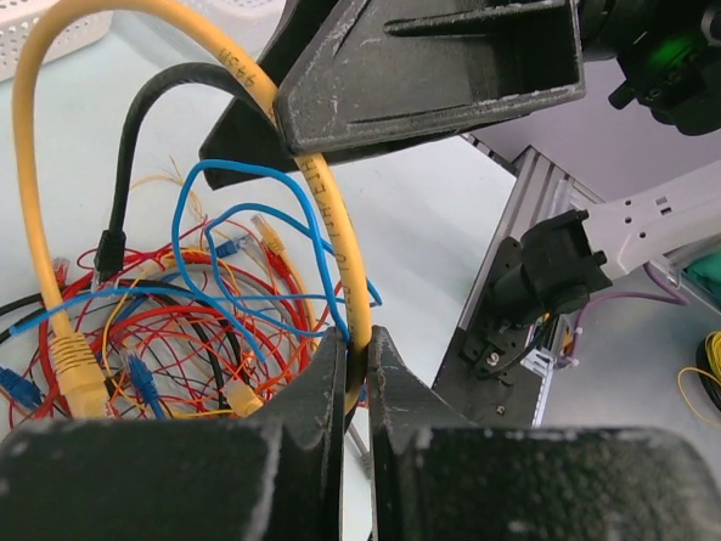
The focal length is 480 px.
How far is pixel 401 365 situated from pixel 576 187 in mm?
737

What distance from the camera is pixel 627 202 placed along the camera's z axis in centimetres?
43.1

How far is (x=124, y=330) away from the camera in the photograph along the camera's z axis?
0.384 meters

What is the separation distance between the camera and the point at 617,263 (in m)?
0.426

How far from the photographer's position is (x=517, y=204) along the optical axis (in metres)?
0.673

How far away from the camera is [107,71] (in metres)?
0.513

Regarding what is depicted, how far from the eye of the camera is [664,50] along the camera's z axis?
21.4 centimetres

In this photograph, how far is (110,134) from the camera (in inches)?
18.81

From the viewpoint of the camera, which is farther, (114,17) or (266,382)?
(114,17)

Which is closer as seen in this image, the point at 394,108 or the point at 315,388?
the point at 315,388

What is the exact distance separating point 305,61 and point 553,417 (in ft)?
1.700

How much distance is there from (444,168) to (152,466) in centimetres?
65.1

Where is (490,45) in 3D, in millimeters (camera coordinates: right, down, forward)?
(36, -62, 132)

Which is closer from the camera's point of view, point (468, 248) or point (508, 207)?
point (468, 248)

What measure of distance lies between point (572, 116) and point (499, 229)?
0.718 feet

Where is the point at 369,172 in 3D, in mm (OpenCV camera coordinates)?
(11, -122, 592)

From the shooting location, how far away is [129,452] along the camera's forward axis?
33mm

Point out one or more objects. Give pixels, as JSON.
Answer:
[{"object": "yellow cable", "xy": [326, 199]}]
